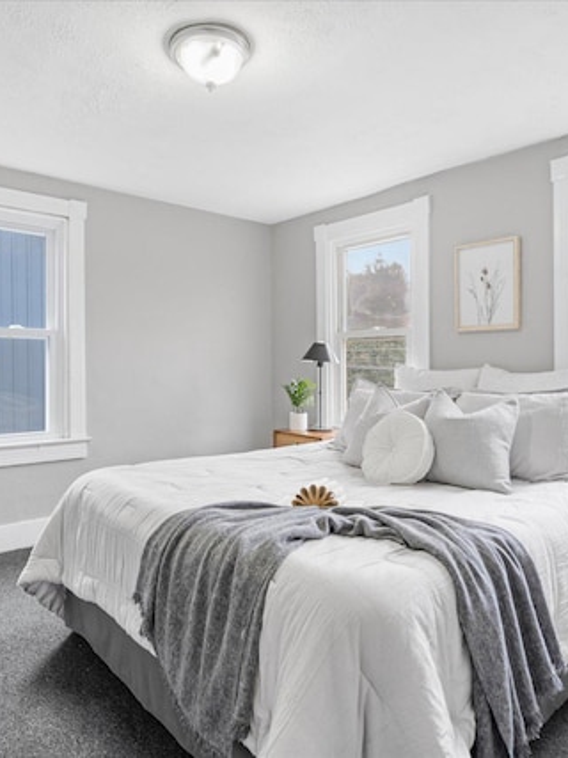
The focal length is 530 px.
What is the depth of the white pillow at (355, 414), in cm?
294.7
